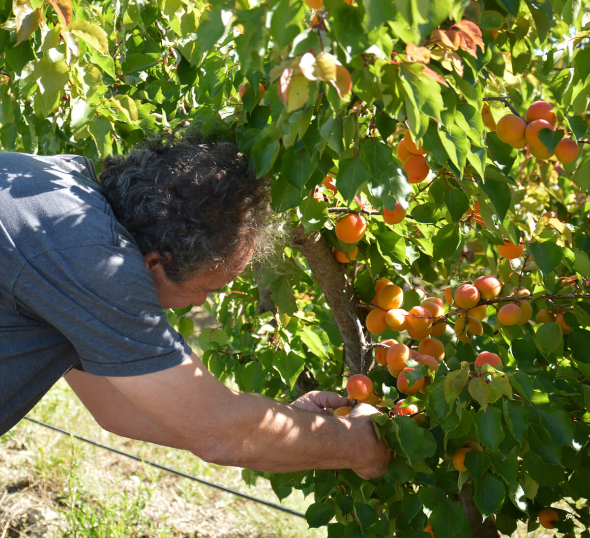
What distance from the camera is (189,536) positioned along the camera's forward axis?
269 cm

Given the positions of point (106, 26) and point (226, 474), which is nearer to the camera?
point (106, 26)

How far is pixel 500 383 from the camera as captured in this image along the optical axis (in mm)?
1066

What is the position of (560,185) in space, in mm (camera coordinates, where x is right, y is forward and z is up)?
(1096, 2480, 344)

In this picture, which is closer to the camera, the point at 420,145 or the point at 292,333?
the point at 420,145

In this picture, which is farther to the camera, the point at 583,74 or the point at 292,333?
the point at 292,333

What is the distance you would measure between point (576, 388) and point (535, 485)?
0.24m

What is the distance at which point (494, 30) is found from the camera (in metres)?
1.16

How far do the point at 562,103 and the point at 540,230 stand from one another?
1.01ft

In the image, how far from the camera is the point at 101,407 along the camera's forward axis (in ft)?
5.32

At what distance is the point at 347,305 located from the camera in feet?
5.23

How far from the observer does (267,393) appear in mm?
2074

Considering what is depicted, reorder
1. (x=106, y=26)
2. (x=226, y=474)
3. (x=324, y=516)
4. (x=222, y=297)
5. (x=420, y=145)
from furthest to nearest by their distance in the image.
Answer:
(x=226, y=474), (x=222, y=297), (x=106, y=26), (x=324, y=516), (x=420, y=145)

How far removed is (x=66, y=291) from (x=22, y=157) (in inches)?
13.8

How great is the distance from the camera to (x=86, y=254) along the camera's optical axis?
3.34ft

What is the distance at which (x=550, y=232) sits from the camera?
134cm

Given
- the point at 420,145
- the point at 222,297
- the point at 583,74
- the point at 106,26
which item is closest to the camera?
the point at 420,145

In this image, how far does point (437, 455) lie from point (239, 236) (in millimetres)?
670

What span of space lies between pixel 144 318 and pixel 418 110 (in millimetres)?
582

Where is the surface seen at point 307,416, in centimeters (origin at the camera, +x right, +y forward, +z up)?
(3, 125, -31)

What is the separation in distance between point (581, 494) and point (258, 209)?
95 cm

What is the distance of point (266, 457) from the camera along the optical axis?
1.20 meters

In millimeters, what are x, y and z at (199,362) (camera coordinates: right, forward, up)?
(-184, 1158, -180)
